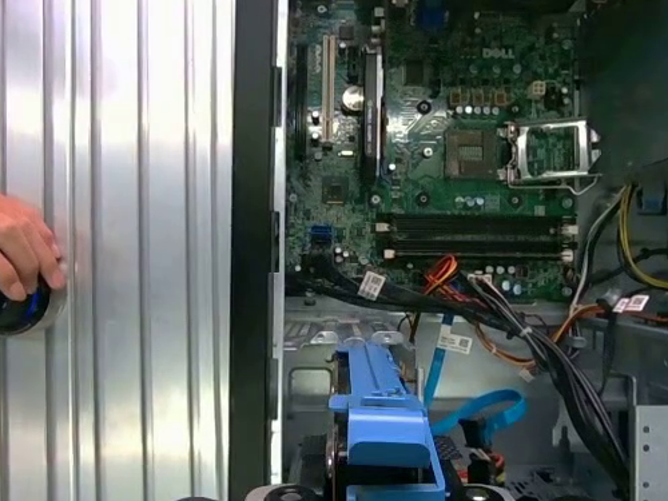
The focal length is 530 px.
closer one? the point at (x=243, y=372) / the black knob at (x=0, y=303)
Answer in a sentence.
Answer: Of the point at (x=243, y=372) and the black knob at (x=0, y=303), nearest the camera position is the point at (x=243, y=372).
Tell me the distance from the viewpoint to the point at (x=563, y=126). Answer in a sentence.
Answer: In camera coordinates, the point at (x=563, y=126) has a depth of 414 millimetres.
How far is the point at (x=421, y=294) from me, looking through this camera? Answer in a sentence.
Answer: The distance between the camera and the point at (x=421, y=294) comes out to 355 millimetres.
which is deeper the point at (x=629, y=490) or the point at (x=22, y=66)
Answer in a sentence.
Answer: Of the point at (x=629, y=490) and the point at (x=22, y=66), the one with the larger depth is the point at (x=22, y=66).
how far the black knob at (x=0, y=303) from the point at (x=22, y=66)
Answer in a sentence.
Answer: Measured point to point, the black knob at (x=0, y=303) and the point at (x=22, y=66) are 205 millimetres apart.
